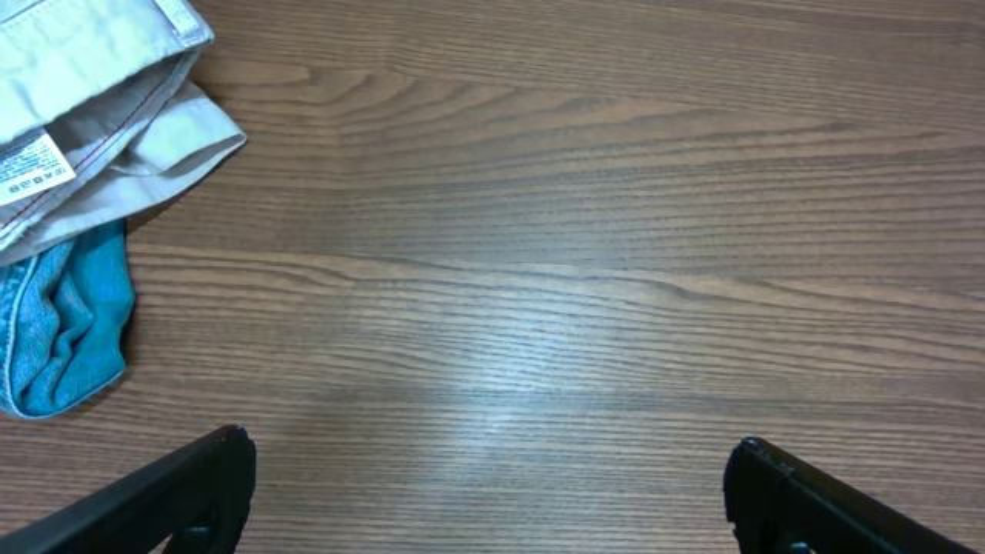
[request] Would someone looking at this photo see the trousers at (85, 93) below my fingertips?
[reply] No.
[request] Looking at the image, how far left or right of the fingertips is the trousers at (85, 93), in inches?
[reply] Left 6.9 inches.
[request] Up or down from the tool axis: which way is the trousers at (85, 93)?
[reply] Up.
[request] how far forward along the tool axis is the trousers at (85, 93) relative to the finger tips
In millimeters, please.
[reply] 155 millimeters.
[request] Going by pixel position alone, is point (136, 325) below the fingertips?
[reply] No.
